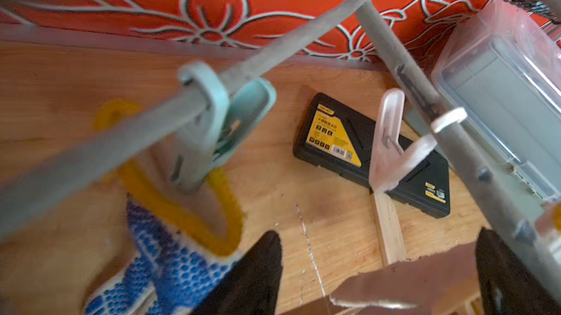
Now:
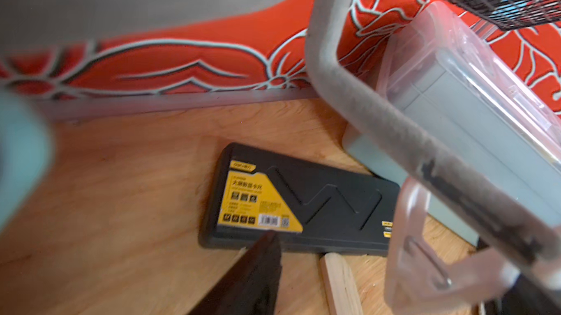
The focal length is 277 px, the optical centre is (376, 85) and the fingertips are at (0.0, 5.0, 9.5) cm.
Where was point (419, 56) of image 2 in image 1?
[475, 42]
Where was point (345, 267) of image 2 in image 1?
[390, 203]
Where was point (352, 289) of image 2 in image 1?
[394, 220]
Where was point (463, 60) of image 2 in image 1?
[515, 49]
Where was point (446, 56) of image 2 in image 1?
[500, 44]
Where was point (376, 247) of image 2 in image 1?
[416, 199]
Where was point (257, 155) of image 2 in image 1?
[336, 104]
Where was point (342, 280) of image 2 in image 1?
[387, 211]
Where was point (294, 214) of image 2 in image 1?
[356, 152]
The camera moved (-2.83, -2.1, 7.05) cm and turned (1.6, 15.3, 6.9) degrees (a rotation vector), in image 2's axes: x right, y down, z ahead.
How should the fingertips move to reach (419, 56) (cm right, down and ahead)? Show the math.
Same point in image 1: (475, 42)
Lens distortion: small
Without the rotation = (475, 42) rotated by (-1.6, -15.3, -6.9) degrees = (392, 45)
Shift in x = 392 - 419 = -27 px
Pixels from centre = 392 - 376 = 16 px
Depth = (focal length · move right - pixels from centre · move ahead) / shift = (277 · (-2.83) - 16 · 7.05) / (-27) = (-783.91 - 112.8) / (-27) = -896.71 / (-27) = 33.2 cm
Right of the camera ≈ 5.2 cm
Down from the camera ≈ -3.3 cm
Offset = (right, down, depth) - fingertips = (5.2, -3.3, 33.2) - (0.0, 5.0, 9.5) = (5.2, -8.3, 23.7) cm
Between the fingers? no
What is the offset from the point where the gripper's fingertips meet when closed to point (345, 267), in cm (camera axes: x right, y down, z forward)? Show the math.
Same point in image 1: (390, 203)
Lens distortion: small
Without the rotation = (390, 203) rotated by (-1.6, -15.3, -6.9) degrees = (330, 216)
Shift in y = 216 - 267 = -51 px
Pixels from centre = 216 - 85 = 131 px
Depth = (focal length · move down - pixels from centre · move ahead) / shift = (277 · (-2.1) - 131 · 7.05) / (-51) = (-581.7 - 923.55) / (-51) = -1505.25 / (-51) = 29.5 cm
Right of the camera ≈ -3.3 cm
Down from the camera ≈ 18.1 cm
Offset = (right, down, depth) - fingertips = (-3.3, 18.1, 29.5) - (0.0, 5.0, 9.5) = (-3.3, 13.1, 20.0) cm
Between the fingers? no
